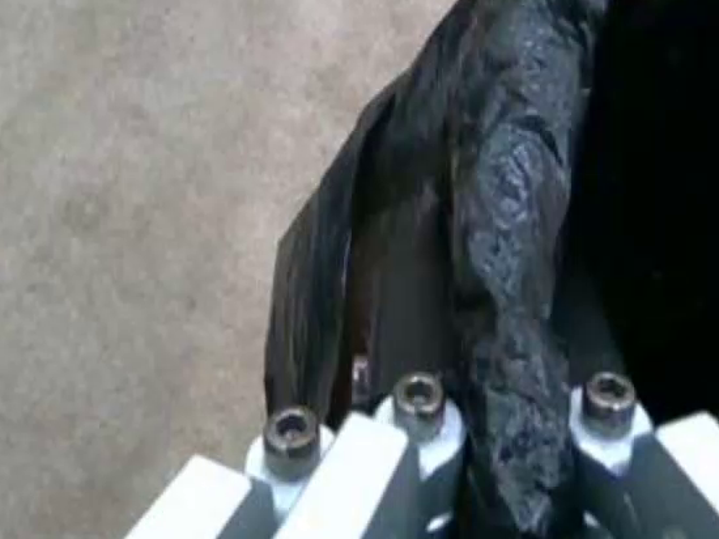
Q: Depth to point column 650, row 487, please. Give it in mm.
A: 81 mm
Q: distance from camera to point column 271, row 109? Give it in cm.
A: 62.8 cm
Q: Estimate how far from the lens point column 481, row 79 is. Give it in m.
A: 0.114 m
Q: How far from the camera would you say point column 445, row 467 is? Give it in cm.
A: 9.2 cm
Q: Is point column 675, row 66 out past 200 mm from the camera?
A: No
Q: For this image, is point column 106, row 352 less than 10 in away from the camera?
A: No
